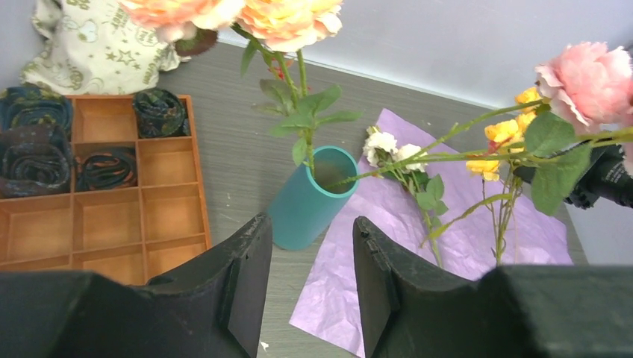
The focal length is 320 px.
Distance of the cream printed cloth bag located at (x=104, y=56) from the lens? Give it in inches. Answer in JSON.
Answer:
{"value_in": 20.3}
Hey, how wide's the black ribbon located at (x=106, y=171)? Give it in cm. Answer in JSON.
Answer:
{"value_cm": 7.8}
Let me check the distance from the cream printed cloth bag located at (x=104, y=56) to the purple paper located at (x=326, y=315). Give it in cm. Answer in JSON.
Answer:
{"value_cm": 55.2}
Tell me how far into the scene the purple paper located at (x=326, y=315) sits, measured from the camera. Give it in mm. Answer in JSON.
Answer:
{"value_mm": 521}
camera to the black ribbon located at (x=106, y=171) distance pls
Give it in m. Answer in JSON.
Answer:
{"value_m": 0.448}
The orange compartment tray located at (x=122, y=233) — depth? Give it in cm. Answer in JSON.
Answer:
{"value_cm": 48.0}
